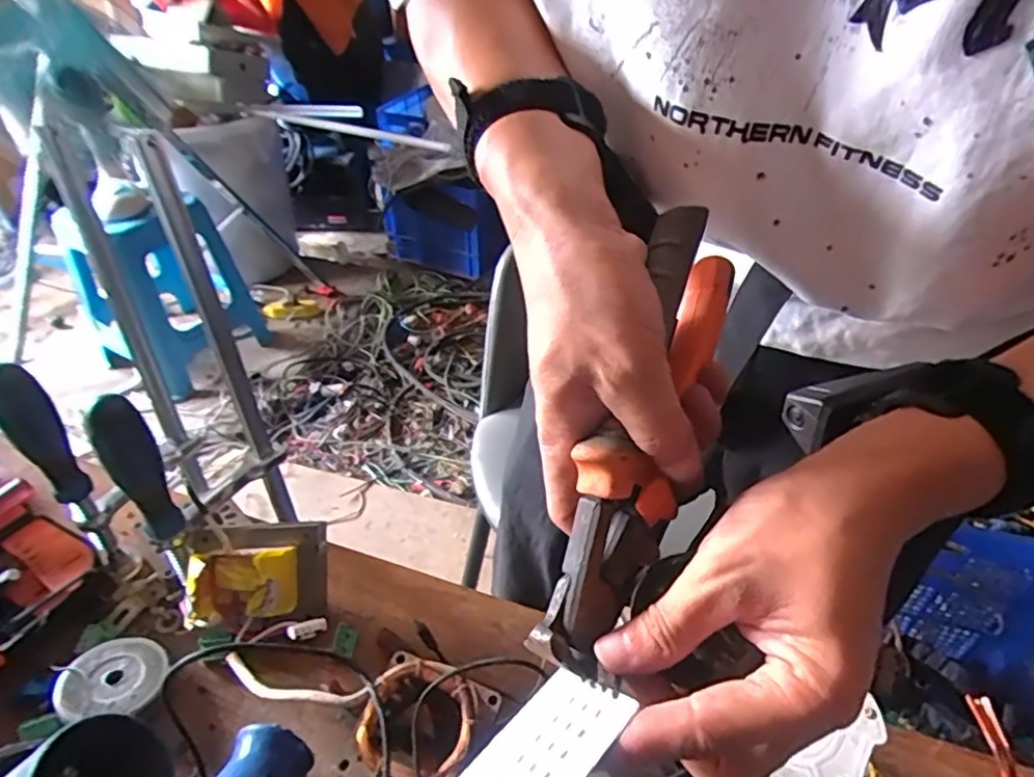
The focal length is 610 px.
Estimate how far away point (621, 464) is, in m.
0.235
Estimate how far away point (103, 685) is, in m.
0.397
